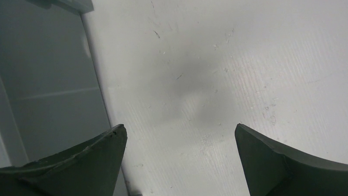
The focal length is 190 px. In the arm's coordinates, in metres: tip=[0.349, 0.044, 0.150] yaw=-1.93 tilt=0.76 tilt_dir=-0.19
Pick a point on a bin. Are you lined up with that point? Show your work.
Bin: at (46, 87)
Going straight down, the gripper lands at: (196, 105)
Offset right in the image ≈ -0.143 m
Offset up in the image ≈ 0.031 m
Image right, in the arm's axes = (cos(yaw), sin(yaw)) = (cos(-1.93), sin(-1.93)) = (-0.352, -0.936)
Image up, in the arm's axes = (-sin(yaw), cos(yaw)) = (0.936, -0.352)
Move = offset right × image right + offset up × image up = -0.143 × (-0.352, -0.936) + 0.031 × (0.936, -0.352) = (0.079, 0.123) m
Target = tip + move = (0.349, 0.044) + (0.079, 0.123) = (0.428, 0.167) m
Distance to move = √(0.079² + 0.123²) = 0.146 m
Lined up (within 0.02 m)? 0.146 ≥ 0.02, so no
